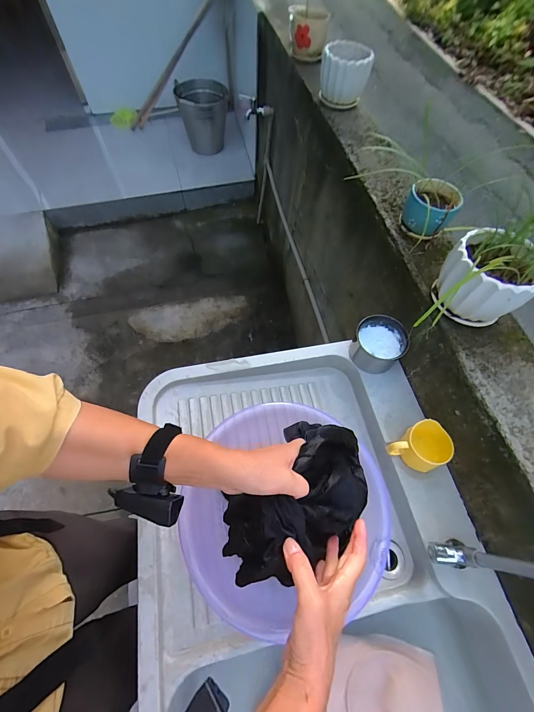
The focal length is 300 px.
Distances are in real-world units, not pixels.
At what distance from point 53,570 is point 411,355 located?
0.689 m

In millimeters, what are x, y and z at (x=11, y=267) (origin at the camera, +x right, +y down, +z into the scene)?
(-1370, -478, 1624)

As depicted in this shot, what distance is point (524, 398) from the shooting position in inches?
19.02

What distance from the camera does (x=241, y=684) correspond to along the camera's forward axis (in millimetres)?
449

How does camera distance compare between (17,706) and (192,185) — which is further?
(192,185)

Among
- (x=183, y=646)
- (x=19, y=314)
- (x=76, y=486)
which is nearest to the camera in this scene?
(x=183, y=646)

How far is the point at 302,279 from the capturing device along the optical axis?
4.256 feet

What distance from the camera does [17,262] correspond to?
162.0cm

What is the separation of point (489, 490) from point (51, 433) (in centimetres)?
62.6

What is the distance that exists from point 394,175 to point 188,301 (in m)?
1.205

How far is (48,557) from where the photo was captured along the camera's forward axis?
384 millimetres

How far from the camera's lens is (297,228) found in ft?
4.215

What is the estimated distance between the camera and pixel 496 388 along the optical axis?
1.605 feet

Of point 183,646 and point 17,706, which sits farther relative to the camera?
point 183,646

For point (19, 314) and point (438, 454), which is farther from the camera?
point (19, 314)

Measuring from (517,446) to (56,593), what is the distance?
25.35 inches

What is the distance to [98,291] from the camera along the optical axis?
5.504 ft

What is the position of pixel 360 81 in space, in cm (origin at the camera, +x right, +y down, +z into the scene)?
(27.1, -79.6, 87.3)

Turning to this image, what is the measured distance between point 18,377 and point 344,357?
576mm

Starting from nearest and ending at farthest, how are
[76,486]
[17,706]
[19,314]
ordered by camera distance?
[17,706], [76,486], [19,314]

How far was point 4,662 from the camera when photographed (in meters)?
0.298

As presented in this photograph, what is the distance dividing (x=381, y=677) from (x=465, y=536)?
0.277 metres

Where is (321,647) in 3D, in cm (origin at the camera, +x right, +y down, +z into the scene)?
(4.9, 26.1, 27.2)
